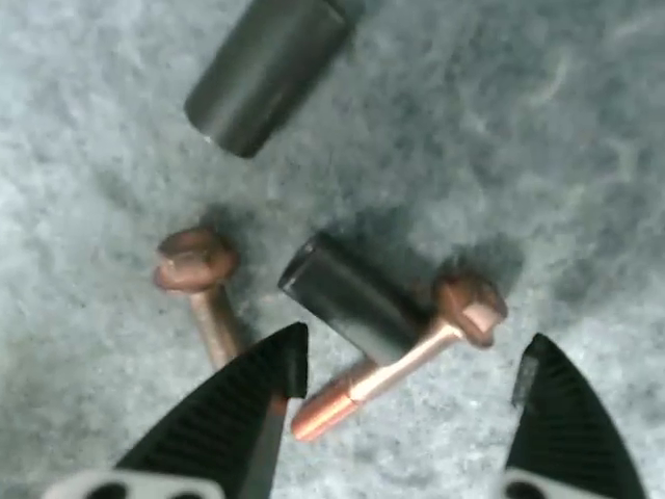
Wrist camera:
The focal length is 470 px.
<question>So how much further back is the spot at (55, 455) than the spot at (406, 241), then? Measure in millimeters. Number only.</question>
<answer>40</answer>
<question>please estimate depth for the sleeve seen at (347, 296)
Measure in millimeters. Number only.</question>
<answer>112</answer>
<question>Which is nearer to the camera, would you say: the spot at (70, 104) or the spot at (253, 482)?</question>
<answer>spot at (253, 482)</answer>
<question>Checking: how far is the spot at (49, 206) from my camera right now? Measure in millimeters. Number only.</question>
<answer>122</answer>
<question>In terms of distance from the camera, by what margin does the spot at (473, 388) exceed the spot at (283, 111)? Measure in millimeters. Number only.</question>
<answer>37</answer>
